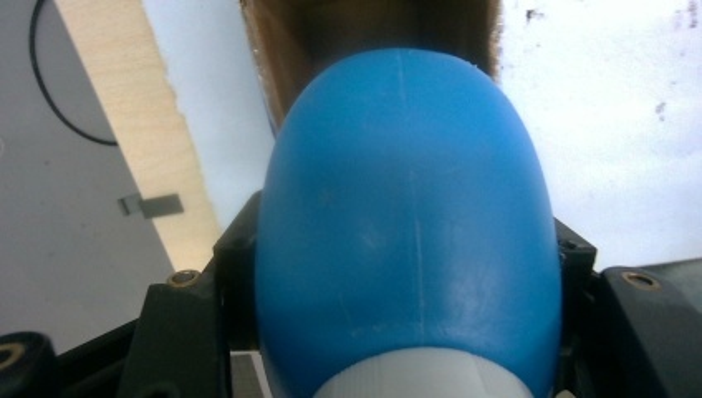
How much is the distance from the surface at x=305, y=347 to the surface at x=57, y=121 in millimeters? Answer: 1275mm
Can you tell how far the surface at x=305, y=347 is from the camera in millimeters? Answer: 63mm
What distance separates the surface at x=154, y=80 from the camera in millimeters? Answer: 330mm
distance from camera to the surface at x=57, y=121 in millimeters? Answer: 1006mm
